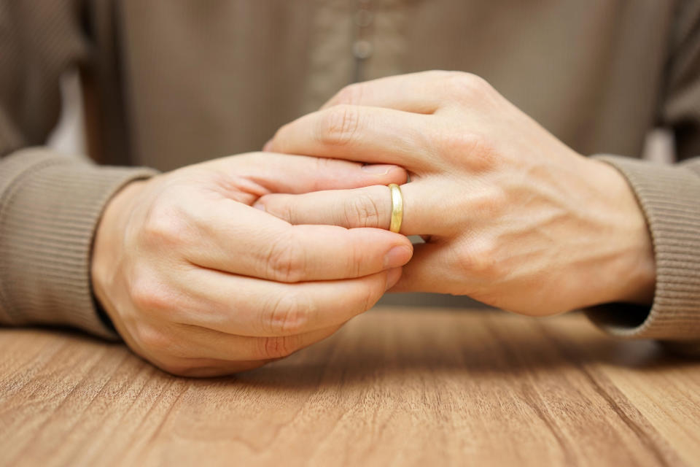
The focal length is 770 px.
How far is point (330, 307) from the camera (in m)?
0.311
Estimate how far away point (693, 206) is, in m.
0.367
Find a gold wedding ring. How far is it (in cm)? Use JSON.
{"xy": [396, 208], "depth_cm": 32.3}
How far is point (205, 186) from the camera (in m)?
0.328
